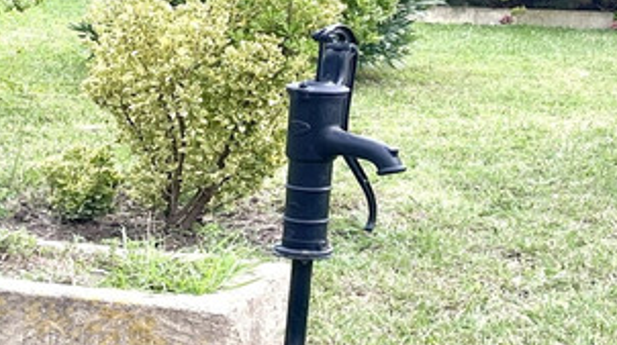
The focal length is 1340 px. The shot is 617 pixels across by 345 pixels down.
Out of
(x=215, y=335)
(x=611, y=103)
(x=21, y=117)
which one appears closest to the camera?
(x=215, y=335)

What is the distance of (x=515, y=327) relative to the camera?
14.6 ft

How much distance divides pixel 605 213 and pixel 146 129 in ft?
7.47

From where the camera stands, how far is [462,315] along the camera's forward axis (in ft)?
14.9

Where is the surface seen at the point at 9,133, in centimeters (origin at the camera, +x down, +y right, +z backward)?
(-21, -166, -736)

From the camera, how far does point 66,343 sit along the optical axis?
11.1 feet

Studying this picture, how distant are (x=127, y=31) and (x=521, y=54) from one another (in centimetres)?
829

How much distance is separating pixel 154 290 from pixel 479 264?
1983 millimetres

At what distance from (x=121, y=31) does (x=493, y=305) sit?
5.58 feet

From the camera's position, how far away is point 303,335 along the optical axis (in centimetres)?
359

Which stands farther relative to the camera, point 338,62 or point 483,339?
point 483,339

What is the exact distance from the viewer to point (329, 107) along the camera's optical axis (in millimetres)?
3480

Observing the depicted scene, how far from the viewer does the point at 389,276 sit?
4.95 meters

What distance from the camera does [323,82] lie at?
359 cm

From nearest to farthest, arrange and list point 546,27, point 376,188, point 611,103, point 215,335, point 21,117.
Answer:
point 215,335 → point 376,188 → point 21,117 → point 611,103 → point 546,27

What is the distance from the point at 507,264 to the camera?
525cm

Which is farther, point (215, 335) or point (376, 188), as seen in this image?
point (376, 188)

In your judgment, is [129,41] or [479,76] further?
[479,76]

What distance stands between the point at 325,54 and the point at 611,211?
301 centimetres

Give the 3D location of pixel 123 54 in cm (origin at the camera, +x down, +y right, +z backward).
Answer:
(-45, -70, -502)

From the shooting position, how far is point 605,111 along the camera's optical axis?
30.8ft

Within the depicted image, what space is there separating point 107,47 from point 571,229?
7.11 feet

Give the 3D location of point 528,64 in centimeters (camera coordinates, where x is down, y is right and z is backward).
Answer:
(-96, 194, -1205)
